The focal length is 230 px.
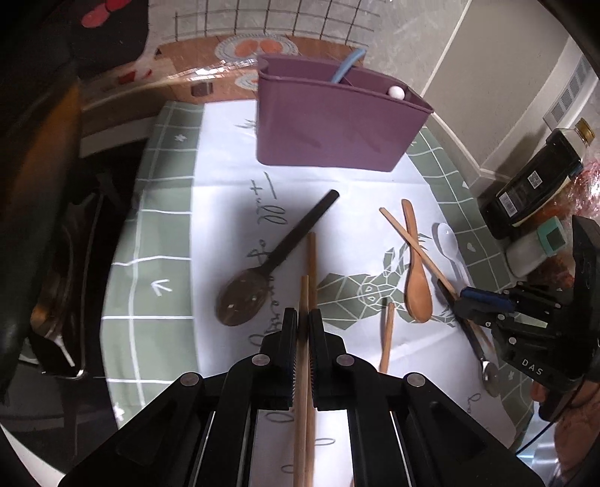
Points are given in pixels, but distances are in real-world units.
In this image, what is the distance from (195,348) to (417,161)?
372 millimetres

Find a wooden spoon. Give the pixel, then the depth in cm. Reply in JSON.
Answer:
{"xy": [416, 277], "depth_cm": 20.7}

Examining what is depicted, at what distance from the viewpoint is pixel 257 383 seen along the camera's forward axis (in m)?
0.066

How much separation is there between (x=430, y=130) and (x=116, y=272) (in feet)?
1.602

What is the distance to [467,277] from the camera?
228 mm

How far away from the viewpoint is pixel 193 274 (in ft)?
0.551

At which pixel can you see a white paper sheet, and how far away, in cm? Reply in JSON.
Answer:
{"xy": [233, 210], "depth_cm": 20.5}

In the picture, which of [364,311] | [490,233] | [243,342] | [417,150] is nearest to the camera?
[243,342]

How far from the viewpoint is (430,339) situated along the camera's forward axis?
180 mm

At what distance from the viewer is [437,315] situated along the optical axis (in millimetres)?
196

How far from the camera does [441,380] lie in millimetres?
166

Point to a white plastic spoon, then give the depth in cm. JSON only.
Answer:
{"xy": [448, 240], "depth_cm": 24.7}

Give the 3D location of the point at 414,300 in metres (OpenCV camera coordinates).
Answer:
(0.106, 0.045, 0.196)

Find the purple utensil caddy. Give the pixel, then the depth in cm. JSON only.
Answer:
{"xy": [330, 131], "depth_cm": 20.8}

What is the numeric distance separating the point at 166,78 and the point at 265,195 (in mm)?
257

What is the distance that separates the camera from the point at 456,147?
286mm

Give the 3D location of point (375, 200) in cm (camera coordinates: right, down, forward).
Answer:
(8.4, -5.9, 24.8)

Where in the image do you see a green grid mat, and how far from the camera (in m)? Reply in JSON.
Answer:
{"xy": [150, 240], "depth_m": 0.162}

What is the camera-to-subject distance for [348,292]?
0.637 ft

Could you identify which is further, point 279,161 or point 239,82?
point 239,82

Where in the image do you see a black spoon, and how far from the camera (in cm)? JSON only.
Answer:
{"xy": [270, 266], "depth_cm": 19.0}

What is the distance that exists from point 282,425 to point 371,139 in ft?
0.920

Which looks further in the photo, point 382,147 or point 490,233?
point 490,233
